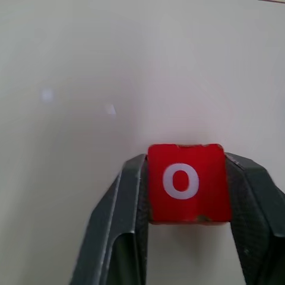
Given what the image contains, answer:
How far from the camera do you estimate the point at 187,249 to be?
9.3 cm

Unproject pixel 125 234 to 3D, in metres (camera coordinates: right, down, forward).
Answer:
(-0.004, 0.024, 0.060)

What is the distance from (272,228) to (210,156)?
3.9cm

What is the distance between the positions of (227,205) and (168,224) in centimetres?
2.5

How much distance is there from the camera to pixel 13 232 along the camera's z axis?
97 mm

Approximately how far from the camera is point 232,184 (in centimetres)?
8.4

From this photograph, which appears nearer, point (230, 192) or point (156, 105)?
point (230, 192)

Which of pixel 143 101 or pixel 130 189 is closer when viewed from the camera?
pixel 130 189

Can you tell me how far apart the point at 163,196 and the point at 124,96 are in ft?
0.184

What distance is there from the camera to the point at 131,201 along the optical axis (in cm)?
6.8

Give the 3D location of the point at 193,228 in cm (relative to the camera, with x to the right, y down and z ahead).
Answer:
(2.1, 3.5, 9.6)

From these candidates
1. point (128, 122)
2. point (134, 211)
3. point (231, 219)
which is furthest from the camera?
point (128, 122)

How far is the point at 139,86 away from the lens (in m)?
0.122

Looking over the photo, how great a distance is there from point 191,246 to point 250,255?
0.096ft

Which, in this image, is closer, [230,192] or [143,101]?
[230,192]

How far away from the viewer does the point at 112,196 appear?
0.070m

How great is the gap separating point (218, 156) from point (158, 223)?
35 millimetres

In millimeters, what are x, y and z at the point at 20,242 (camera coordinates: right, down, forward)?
(-50, 41, 95)

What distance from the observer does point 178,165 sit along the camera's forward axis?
0.310ft

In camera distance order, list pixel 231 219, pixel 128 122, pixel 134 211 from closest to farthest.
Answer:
pixel 134 211, pixel 231 219, pixel 128 122

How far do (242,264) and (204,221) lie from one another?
0.058 ft

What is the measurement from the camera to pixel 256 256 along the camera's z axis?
6.5 cm

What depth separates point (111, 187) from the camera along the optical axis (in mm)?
74
